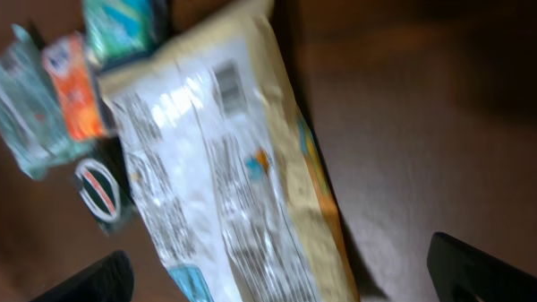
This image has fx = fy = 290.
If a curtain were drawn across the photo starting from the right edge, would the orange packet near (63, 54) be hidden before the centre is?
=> no
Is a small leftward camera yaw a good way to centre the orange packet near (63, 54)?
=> yes
